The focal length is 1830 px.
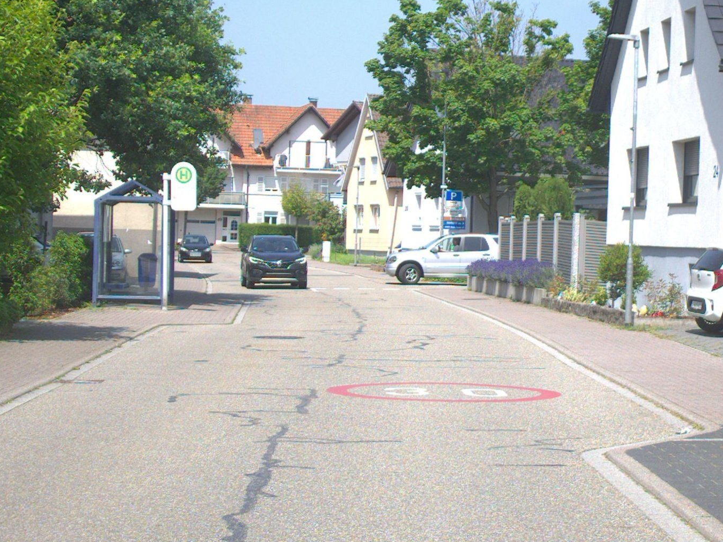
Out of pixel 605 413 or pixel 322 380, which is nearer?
pixel 605 413

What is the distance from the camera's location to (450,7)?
66.2 m

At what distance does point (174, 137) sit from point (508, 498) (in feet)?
103

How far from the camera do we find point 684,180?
34.9 metres

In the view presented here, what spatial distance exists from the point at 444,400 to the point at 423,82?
173 ft

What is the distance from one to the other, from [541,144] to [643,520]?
5687cm

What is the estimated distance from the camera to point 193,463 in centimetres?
1257

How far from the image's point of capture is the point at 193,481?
11.6m

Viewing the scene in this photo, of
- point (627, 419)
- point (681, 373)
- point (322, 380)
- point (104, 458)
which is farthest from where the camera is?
point (681, 373)

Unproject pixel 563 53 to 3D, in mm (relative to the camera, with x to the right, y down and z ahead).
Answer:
(7367, -7877, 66572)

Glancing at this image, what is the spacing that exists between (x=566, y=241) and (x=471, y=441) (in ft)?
99.2

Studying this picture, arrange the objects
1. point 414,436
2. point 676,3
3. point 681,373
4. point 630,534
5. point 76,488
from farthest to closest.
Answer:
1. point 676,3
2. point 681,373
3. point 414,436
4. point 76,488
5. point 630,534

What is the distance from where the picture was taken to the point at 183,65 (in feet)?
132

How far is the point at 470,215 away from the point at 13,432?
5249cm

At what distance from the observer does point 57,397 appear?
1782 cm

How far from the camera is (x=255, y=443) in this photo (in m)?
13.8

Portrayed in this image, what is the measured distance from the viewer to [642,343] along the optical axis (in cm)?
2685

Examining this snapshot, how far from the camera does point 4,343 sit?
940 inches

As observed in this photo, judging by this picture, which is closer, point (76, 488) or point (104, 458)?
point (76, 488)

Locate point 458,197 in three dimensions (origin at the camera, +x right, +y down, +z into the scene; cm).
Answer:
(351, -264, 6623)

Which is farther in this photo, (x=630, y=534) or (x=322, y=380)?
(x=322, y=380)

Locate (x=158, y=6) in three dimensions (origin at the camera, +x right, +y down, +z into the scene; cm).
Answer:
(-454, -590, 4103)

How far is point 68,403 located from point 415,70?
54.1 m
